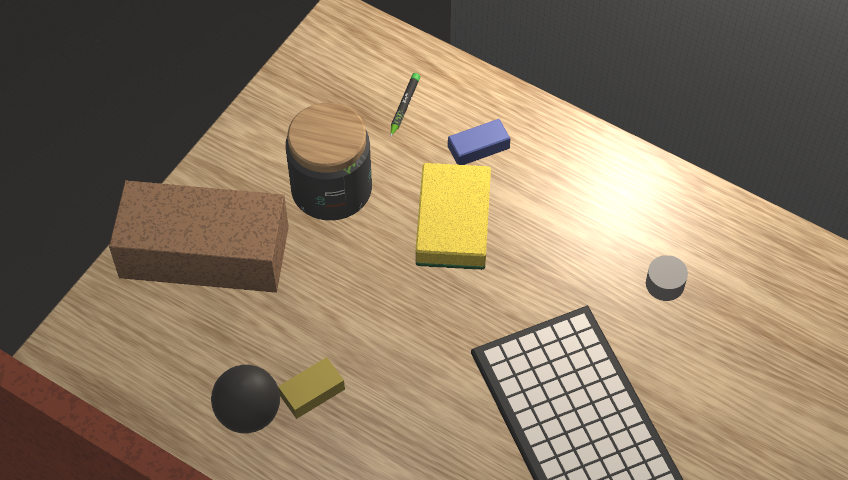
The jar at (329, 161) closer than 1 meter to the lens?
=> no
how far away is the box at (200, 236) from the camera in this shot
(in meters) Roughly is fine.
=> 1.6 meters
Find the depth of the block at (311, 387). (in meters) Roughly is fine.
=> 1.6 meters
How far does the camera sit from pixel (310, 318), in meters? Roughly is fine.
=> 1.6 meters
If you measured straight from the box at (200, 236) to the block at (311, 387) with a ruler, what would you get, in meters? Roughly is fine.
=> 0.2 meters
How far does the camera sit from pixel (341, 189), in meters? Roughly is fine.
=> 1.7 meters
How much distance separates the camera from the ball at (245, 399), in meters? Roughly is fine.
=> 1.5 meters
